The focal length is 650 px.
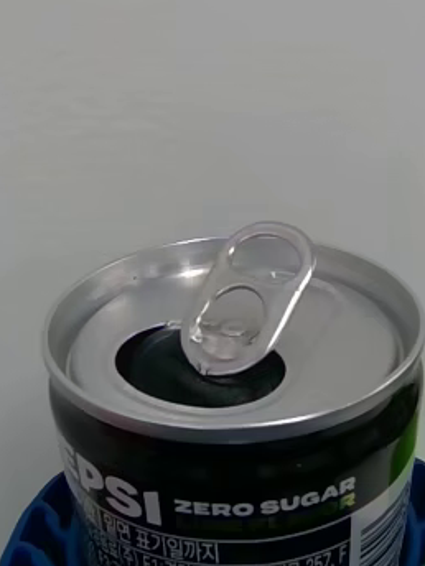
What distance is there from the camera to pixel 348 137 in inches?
8.39

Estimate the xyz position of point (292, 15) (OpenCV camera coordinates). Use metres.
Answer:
(0.025, -0.084, 0.197)

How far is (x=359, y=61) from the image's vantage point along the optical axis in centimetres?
20.6

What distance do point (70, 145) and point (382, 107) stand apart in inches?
4.06

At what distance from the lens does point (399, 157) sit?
22.1 centimetres

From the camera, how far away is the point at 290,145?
0.687 ft

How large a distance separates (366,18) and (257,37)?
3.7 centimetres

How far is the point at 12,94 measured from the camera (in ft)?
0.614

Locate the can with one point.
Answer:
[238, 466]

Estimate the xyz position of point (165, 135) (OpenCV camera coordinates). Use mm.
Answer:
(-14, -45, 199)

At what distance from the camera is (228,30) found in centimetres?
19.4

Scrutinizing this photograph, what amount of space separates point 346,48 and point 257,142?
0.138 feet

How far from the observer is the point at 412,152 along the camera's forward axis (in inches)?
8.73

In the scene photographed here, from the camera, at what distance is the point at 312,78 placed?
0.204 meters

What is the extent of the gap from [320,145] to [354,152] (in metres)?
0.013
